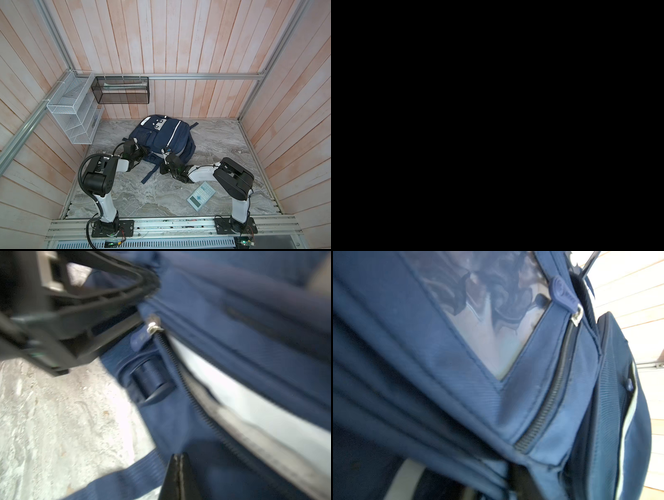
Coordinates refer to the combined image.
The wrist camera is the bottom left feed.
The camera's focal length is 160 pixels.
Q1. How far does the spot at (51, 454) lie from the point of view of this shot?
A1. 7.7 inches.

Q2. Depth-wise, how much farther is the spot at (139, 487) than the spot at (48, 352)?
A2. 0.8 inches.

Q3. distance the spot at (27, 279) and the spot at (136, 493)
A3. 6.2 inches.

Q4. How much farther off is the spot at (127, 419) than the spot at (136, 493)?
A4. 1.2 inches.

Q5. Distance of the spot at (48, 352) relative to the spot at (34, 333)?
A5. 0.8 inches.

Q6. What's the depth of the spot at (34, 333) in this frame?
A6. 3.9 inches.

